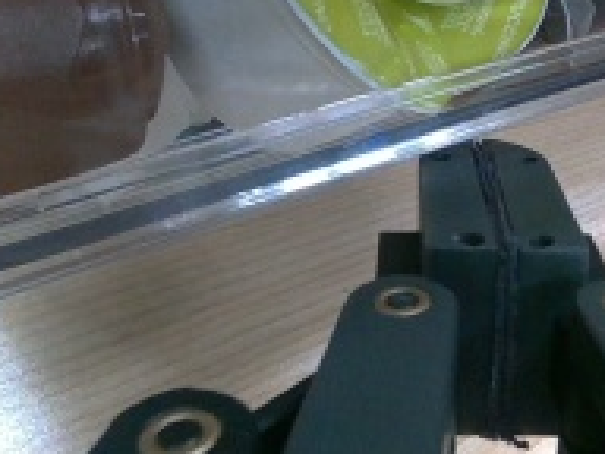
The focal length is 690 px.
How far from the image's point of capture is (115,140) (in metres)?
0.095

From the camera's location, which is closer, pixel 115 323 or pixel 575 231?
pixel 575 231

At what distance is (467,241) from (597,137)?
0.137 metres

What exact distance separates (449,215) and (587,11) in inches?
3.14

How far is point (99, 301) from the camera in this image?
0.157 meters

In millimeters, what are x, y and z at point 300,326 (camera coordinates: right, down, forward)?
(0, 23, 161)

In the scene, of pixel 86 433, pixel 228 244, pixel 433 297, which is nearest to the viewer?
pixel 433 297

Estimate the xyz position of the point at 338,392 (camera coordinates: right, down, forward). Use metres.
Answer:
(0.004, 0.015, 0.065)

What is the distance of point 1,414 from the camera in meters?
0.144

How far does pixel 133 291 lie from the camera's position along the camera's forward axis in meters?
0.159

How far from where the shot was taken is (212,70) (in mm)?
111

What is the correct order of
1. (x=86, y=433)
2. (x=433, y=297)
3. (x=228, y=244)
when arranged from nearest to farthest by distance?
(x=433, y=297) → (x=86, y=433) → (x=228, y=244)

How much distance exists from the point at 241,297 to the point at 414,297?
8.6 centimetres

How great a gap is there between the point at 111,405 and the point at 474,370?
0.285 ft

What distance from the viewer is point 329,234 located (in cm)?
17.3

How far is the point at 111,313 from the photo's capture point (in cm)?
15.6

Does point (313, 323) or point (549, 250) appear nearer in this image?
point (549, 250)

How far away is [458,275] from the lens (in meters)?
0.086

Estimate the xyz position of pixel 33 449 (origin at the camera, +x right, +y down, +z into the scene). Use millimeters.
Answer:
(-50, 42, 142)

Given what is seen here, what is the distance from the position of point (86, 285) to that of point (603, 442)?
4.62 inches

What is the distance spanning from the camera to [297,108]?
0.349 feet

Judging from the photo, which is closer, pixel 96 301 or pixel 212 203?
pixel 212 203
